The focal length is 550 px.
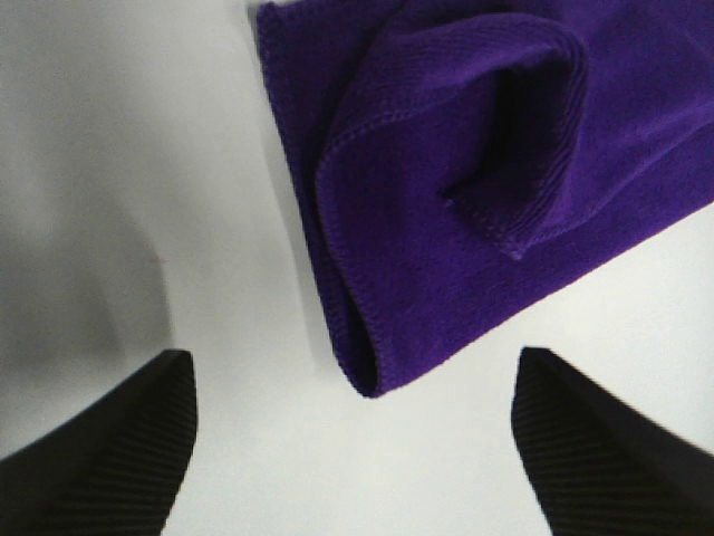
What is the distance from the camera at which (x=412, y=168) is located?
16.4cm

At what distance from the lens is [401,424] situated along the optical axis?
193 mm

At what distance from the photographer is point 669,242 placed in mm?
259

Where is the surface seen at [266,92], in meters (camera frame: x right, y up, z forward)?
(-0.023, 0.039, 0.144)

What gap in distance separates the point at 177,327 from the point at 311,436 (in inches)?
2.27

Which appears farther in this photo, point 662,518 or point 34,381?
point 34,381

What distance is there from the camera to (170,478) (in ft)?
0.344

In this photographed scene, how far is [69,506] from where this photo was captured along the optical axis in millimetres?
69

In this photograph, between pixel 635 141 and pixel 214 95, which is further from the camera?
pixel 635 141

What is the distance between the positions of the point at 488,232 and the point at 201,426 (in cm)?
10.0

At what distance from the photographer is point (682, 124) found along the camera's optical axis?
0.218 meters

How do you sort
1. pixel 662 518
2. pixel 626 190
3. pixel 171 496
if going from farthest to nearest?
pixel 626 190 → pixel 171 496 → pixel 662 518

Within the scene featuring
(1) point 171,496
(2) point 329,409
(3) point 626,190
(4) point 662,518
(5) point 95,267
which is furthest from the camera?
(3) point 626,190

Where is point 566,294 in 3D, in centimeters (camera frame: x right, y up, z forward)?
(8.7, -2.1, 22.7)

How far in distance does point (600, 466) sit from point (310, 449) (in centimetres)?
10.8

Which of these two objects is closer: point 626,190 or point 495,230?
point 495,230

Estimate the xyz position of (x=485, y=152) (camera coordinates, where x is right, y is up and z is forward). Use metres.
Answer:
(0.042, 0.029, 0.177)

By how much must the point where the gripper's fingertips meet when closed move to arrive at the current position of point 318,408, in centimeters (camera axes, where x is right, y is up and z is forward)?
(-1.1, -2.0, 5.3)

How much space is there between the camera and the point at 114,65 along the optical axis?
13.0cm

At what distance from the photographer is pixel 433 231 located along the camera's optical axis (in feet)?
0.563

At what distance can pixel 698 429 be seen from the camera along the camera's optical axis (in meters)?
0.309

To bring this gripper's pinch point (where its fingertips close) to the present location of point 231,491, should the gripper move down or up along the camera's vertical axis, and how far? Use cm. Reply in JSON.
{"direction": "down", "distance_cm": 4.1}

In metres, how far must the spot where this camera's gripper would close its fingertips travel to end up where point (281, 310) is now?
0.048

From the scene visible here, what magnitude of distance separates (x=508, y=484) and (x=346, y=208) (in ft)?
0.482

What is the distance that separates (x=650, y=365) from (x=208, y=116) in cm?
24.0

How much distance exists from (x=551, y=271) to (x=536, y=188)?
0.190ft

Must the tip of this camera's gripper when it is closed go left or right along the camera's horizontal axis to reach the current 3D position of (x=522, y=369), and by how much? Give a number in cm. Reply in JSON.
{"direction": "right", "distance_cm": 3.5}
